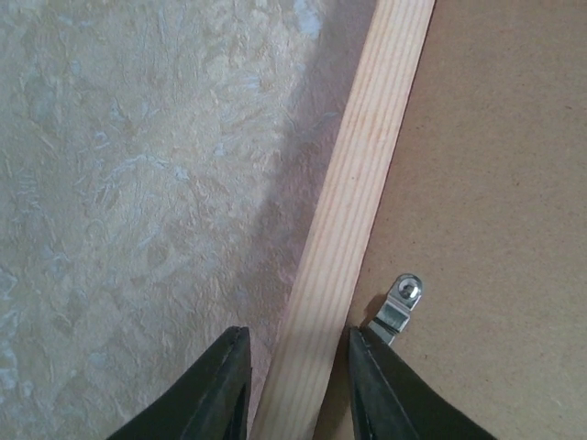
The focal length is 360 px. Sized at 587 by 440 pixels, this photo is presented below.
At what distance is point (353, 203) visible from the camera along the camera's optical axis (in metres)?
0.095

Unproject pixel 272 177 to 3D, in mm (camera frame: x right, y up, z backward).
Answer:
(-7, 14, -115)

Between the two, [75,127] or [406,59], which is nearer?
[406,59]

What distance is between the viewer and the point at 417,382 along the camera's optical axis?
0.063 m

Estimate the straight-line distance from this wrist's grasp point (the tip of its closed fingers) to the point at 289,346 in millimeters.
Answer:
3

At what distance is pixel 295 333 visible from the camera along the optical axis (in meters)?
0.096

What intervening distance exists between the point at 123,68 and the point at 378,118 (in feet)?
0.298

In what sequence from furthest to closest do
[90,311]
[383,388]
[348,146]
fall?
[90,311]
[348,146]
[383,388]

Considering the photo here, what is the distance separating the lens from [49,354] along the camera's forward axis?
116 millimetres

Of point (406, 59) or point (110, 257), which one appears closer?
point (406, 59)

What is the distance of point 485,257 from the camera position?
102mm

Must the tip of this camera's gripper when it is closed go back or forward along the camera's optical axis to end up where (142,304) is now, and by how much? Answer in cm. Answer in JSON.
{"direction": "forward", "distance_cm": 2.0}

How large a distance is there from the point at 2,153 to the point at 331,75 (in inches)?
4.65

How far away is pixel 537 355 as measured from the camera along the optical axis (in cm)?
9.8

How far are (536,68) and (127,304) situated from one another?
0.147m

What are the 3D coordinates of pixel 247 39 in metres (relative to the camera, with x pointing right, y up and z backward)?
(-0.016, 0.062, -0.121)

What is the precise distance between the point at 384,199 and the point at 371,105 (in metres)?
0.028

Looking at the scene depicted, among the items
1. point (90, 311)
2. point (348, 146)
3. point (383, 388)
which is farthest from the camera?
point (90, 311)

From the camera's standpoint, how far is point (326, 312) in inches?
3.79

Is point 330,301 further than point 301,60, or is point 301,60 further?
point 301,60

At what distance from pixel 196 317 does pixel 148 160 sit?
2.14 inches

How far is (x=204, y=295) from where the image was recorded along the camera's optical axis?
114 millimetres

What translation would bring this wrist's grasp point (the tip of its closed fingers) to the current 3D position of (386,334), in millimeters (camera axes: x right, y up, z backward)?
(25, 1, -7)

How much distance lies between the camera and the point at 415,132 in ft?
0.357

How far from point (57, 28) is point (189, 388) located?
0.447ft

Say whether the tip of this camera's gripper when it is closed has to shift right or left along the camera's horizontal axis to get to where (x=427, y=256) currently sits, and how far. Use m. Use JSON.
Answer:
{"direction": "right", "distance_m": 0.038}

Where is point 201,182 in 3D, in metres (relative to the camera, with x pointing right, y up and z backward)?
(-0.031, 0.013, -0.117)
